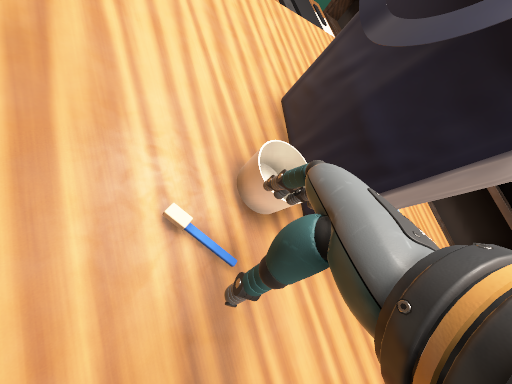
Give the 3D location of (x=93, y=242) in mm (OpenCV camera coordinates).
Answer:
(-180, 56, 214)

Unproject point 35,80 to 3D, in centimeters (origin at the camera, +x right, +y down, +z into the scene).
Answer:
(-27.1, -13.7, 23.7)

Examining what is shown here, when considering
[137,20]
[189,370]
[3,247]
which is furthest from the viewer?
[137,20]

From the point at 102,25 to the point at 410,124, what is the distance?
492mm

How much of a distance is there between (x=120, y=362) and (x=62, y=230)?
148 millimetres

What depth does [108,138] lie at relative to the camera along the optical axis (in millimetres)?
258

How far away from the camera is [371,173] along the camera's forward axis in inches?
11.70

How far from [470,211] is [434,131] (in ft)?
4.797

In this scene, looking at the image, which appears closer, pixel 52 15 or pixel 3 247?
pixel 3 247

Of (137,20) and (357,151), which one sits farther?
(137,20)

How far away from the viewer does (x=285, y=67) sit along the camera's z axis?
1.932 feet

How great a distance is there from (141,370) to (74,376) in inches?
2.17

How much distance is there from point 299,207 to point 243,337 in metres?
0.246

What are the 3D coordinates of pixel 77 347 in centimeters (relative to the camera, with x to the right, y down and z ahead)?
(-16.8, 14.7, 18.2)

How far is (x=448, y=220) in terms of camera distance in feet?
4.169

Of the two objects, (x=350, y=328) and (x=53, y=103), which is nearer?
(x=53, y=103)

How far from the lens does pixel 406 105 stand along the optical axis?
0.884 ft

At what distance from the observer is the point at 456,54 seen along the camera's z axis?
23.3 cm

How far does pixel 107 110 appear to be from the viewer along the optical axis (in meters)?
0.269

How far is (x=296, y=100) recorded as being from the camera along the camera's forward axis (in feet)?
1.494

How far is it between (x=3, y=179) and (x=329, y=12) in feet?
6.953

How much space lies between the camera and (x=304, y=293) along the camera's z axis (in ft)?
1.116

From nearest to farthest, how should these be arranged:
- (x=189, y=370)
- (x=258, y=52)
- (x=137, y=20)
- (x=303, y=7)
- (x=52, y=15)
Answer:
(x=189, y=370)
(x=52, y=15)
(x=137, y=20)
(x=258, y=52)
(x=303, y=7)
